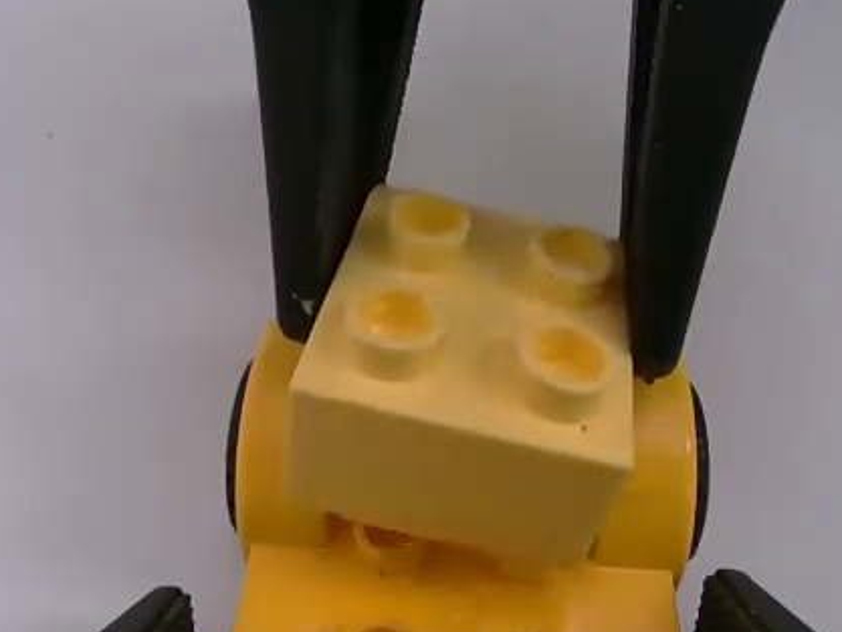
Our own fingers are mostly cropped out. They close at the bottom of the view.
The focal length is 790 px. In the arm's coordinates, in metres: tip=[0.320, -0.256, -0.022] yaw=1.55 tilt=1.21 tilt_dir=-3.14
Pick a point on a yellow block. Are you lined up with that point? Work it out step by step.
Yellow block: pixel (463, 378)
Spot straight below the gripper: (433, 626)
Offset right in the image ~ 0.006 m
Offset up in the image ~ 0.010 m
Image right, in the arm's axes = (cos(yaw), sin(yaw)) = (cos(1.55), sin(1.55)) = (0.021, 1.000)
Image up, in the arm's axes = (-sin(yaw), cos(yaw)) = (-1.000, 0.021)
Move = offset right * image right + offset up * image up = 0.006 * (0.021, 1.000) + 0.010 * (-1.000, 0.021) = (-0.010, 0.006) m
Goal = tip + move = (0.320, -0.256) + (-0.010, 0.006) = (0.310, -0.250) m
Length of the move = sqrt((-0.010)**2 + 0.006**2) = 0.012 m
Lined up (within 0.02 m)? 0.012 < 0.02, so yes
